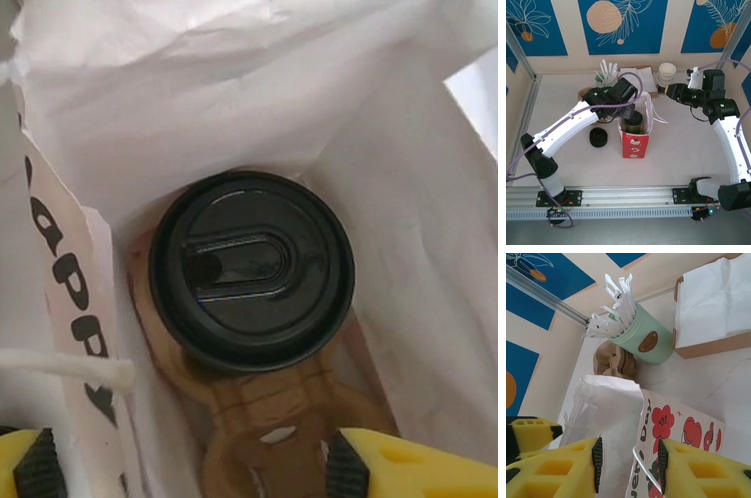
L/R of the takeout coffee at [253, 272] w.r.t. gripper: right
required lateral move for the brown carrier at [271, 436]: right
